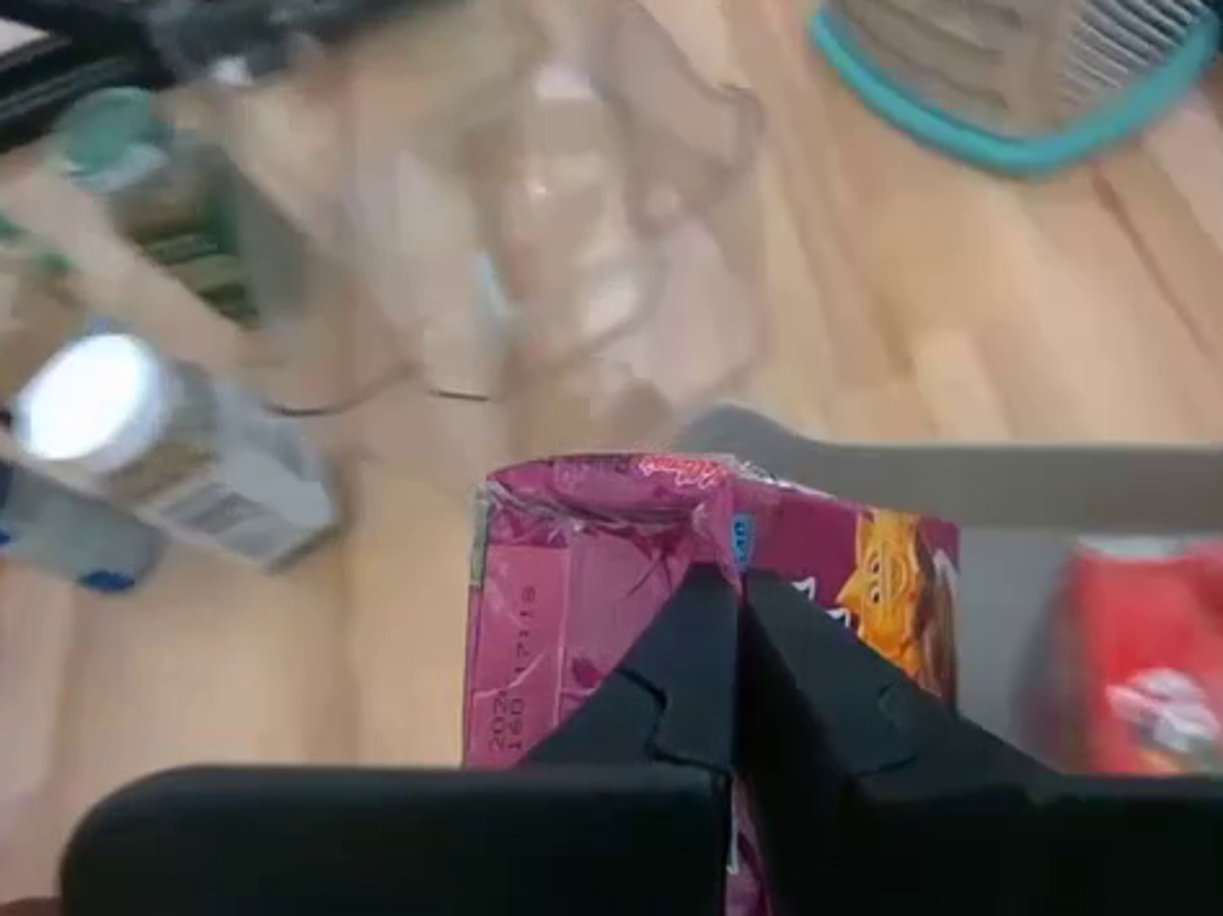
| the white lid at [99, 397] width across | 0.04 metres |
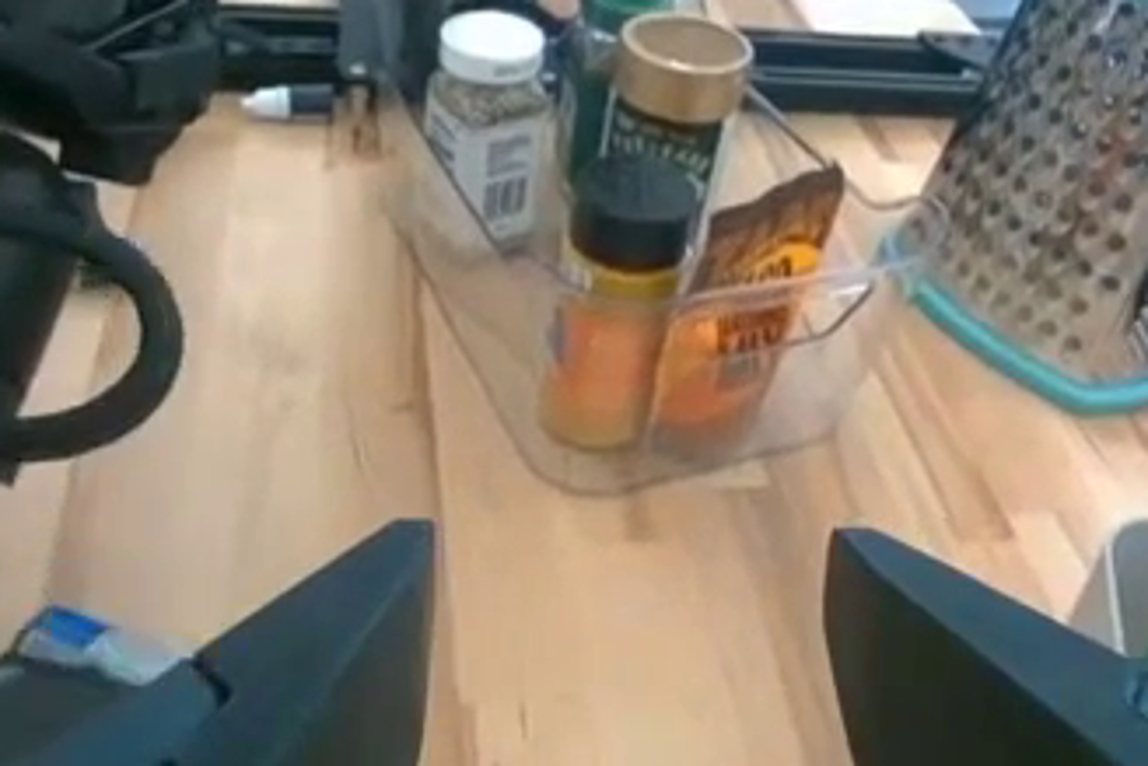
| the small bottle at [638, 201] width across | 0.03 metres |
